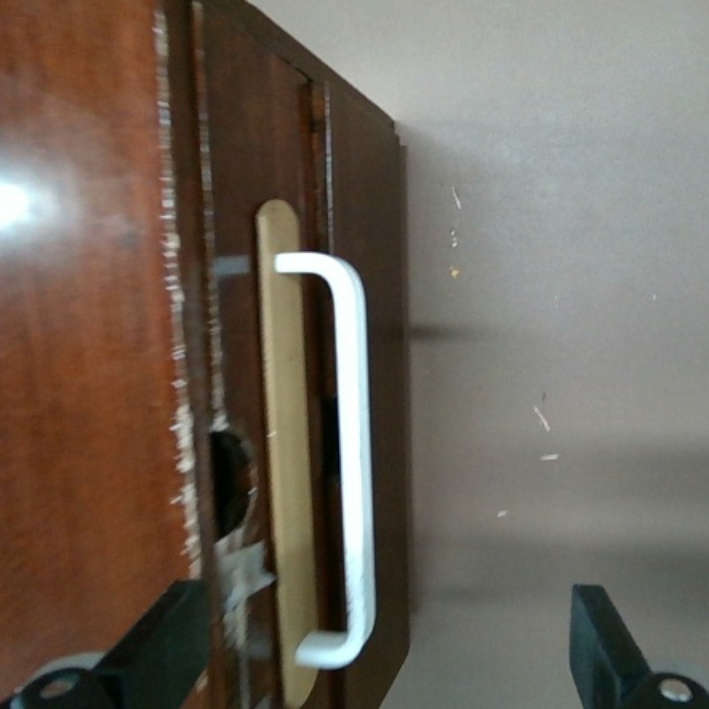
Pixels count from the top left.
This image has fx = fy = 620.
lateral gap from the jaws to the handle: Left 3.1 cm
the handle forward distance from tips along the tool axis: 7.2 cm
